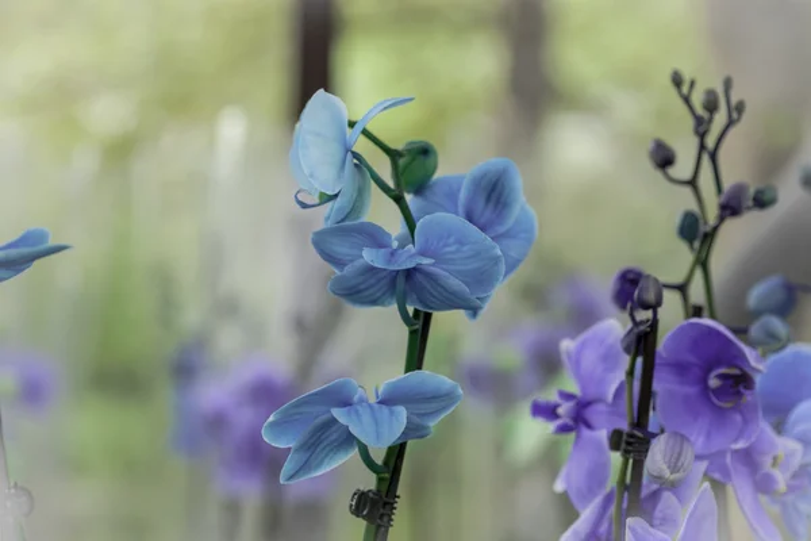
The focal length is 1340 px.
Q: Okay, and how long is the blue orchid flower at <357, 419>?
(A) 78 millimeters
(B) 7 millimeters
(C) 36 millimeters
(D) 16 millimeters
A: (A) 78 millimeters
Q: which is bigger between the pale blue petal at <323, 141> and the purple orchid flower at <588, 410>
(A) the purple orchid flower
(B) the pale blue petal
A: (A) the purple orchid flower
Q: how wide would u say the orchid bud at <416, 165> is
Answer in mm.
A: 17 millimeters
